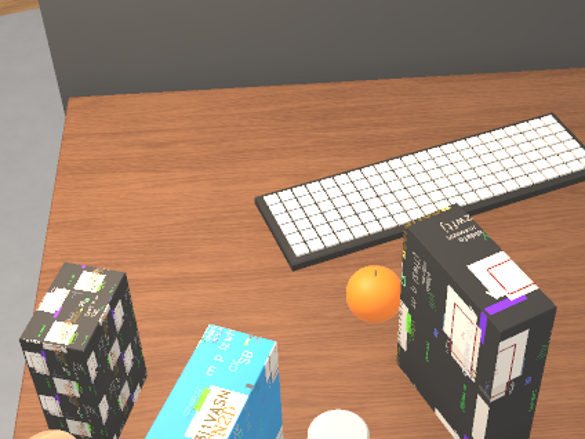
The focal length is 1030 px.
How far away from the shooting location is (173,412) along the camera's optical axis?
0.82 meters

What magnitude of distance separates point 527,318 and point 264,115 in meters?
0.65

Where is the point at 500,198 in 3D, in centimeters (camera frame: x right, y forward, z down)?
(25.8, 127.4, -2.7)

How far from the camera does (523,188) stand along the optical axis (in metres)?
1.28

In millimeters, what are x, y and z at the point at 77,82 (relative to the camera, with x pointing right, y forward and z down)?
(-301, 1462, -193)

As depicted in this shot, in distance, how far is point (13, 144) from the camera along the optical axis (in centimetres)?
274.5

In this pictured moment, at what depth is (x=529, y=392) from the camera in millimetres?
956

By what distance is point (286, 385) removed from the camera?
42.98 inches

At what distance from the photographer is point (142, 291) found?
1.20 metres

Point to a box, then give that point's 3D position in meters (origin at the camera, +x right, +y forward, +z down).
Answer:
(472, 333), at (0.161, 0.914, 0.102)

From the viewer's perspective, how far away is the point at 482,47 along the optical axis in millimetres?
1460

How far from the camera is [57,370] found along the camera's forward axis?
3.151 feet
